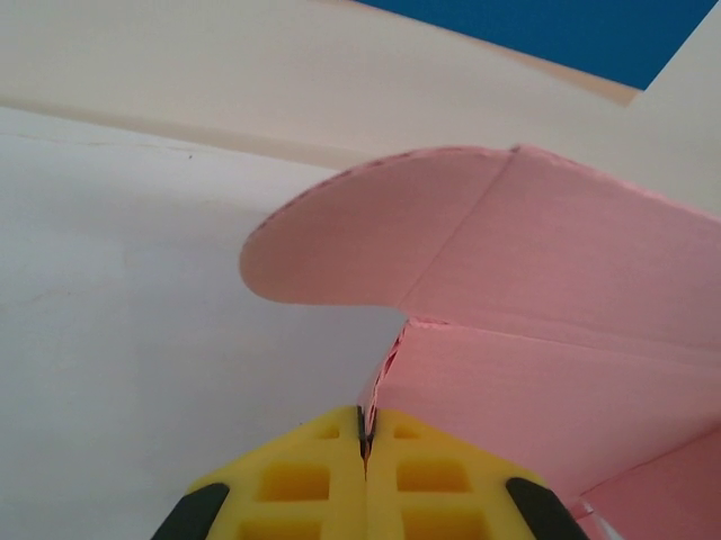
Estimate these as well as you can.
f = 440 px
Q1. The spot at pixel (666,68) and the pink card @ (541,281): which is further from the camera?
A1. The spot at pixel (666,68).

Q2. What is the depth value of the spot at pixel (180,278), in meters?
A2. ~0.258 meters.

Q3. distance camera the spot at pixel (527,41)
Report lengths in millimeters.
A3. ~329 millimeters.

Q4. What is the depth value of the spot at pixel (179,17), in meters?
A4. ~0.287 meters.

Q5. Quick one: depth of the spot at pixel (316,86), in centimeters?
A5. ~33.4 centimeters.

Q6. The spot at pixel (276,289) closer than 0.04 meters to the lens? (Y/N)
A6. N.

